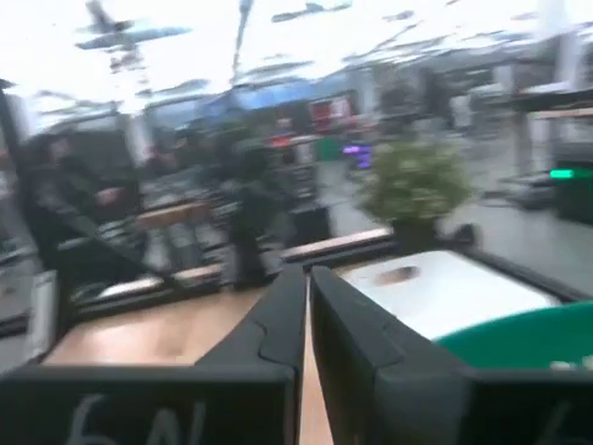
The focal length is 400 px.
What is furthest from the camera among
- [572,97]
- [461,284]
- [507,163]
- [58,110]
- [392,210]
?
[507,163]

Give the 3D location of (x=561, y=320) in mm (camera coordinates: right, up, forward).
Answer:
(197, -73, 308)

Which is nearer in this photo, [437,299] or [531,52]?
[437,299]

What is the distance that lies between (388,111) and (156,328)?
2.763 m

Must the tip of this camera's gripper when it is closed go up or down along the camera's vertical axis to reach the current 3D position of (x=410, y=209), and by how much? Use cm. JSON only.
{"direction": "up", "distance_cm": 3.8}

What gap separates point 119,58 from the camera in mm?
2469

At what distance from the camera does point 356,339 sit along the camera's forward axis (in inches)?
2.85

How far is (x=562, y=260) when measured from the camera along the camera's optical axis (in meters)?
2.557

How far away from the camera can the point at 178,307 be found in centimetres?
70.6

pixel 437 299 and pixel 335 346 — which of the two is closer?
pixel 335 346

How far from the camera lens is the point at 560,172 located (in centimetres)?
314.8

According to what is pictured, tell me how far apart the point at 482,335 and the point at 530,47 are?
300.8 centimetres

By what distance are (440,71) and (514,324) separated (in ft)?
10.271

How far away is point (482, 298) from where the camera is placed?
0.463 meters

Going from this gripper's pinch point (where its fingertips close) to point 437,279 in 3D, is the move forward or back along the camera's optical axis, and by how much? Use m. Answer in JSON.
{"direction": "forward", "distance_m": 0.418}

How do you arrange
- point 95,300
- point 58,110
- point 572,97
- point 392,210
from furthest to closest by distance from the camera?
point 58,110, point 572,97, point 95,300, point 392,210

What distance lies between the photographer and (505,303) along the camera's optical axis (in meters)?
0.434

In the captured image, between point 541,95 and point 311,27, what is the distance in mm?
1521

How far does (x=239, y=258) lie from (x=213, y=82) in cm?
223.2

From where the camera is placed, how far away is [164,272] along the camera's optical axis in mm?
766

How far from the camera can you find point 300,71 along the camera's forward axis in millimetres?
2865

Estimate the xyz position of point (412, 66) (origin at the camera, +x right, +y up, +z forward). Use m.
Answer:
(0.852, 1.161, 3.004)

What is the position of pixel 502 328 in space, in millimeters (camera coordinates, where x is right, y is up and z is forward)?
(152, -78, 305)

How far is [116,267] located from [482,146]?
3.146 m

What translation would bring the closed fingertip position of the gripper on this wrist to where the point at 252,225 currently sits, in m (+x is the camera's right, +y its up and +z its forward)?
(-0.071, 0.013, 0.491)

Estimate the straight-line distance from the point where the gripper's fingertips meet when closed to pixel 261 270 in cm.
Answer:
64.2
